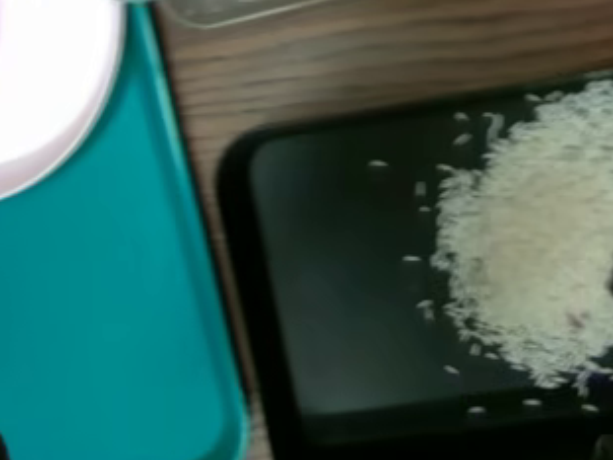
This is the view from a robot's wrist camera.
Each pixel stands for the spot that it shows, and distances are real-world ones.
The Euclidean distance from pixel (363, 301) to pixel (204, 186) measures 98 mm.
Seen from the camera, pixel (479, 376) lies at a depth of 331 mm.
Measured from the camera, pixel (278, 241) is 318 mm away.
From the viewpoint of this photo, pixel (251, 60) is 299 mm away.
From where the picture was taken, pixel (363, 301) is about 324 mm away.
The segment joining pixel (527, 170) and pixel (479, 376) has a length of 108 mm.
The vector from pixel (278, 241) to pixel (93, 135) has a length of 104 mm.
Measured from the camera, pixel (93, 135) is 309 mm away.
